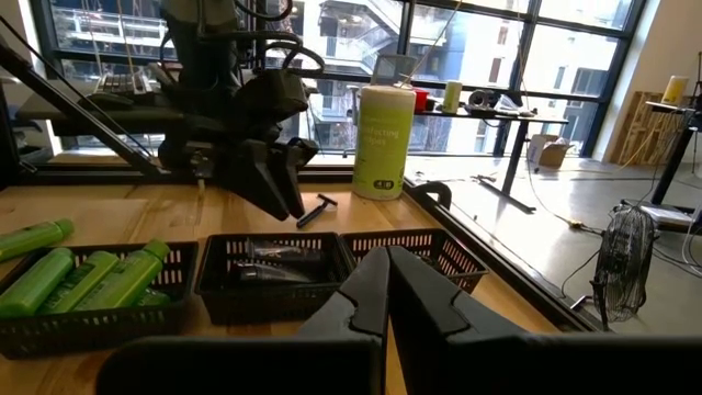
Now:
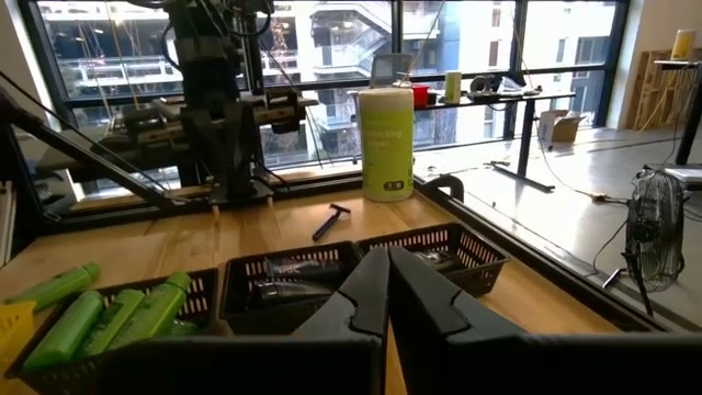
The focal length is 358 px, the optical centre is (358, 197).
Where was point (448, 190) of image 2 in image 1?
[436, 196]
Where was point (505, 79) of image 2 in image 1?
[503, 97]
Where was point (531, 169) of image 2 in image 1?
[515, 188]
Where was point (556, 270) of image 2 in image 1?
[532, 288]
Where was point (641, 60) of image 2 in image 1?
[633, 99]
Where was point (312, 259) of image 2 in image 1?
[294, 246]
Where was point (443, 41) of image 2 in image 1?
[448, 50]
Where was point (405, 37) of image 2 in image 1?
[411, 41]
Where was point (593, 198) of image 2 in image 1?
[571, 224]
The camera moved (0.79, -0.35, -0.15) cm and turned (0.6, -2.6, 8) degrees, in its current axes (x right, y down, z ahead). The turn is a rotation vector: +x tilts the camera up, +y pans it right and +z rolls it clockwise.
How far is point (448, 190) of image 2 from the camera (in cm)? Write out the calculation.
In image 1: (436, 196)
Lens distortion: small
Corrected for the turn = (436, 196) rotated by (-0.6, 2.6, -8) degrees = (452, 188)
Disparity in x = 452 - 448 = 4 px, too small to triangulate
Depth by eye ≈ 72.3 cm
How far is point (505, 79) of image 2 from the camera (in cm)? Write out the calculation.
In image 1: (503, 97)
Lens distortion: small
Corrected for the turn = (503, 97) rotated by (-0.6, 2.6, -8) degrees = (506, 79)
Disparity in x = 506 - 505 = 1 px, too small to triangulate
Depth by eye ≈ 297.6 cm
